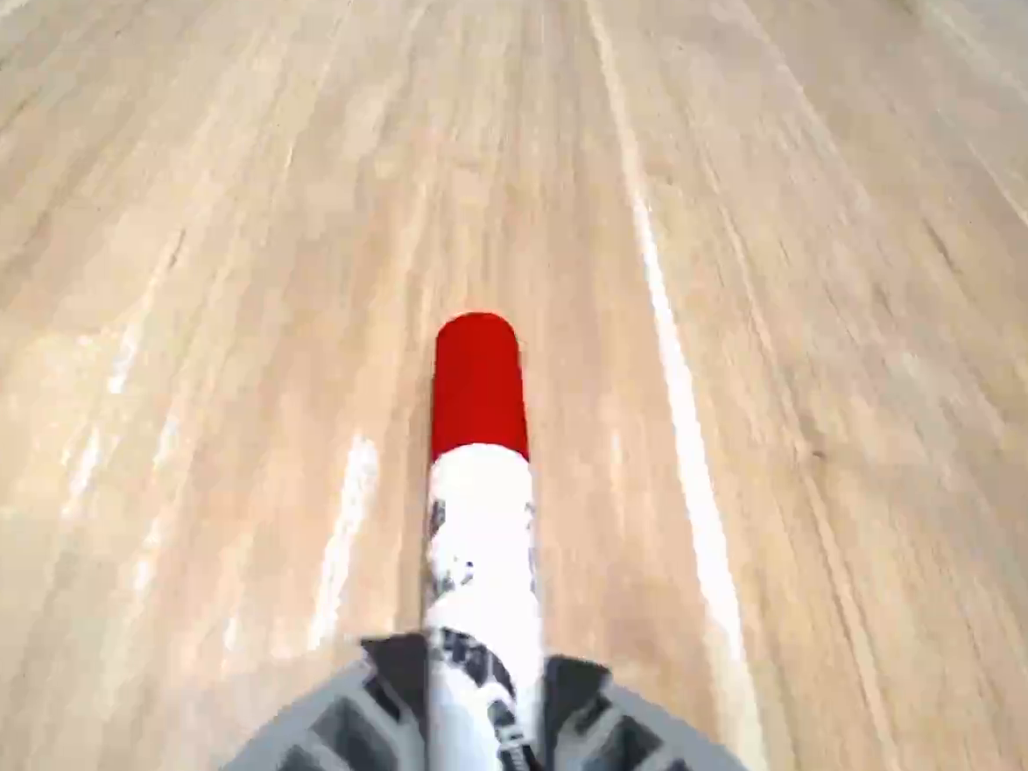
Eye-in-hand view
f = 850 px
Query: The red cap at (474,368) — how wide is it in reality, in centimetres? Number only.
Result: 1.6
